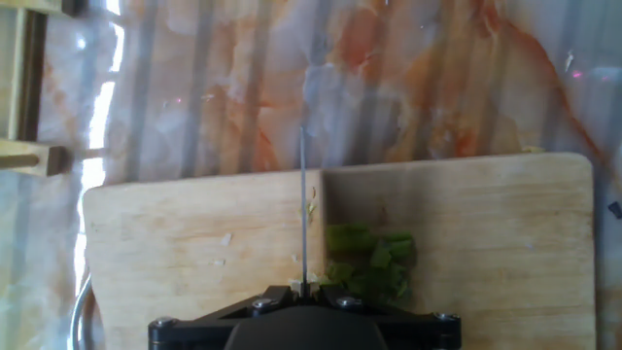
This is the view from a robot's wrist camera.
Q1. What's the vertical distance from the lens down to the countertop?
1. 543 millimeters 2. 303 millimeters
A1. 2

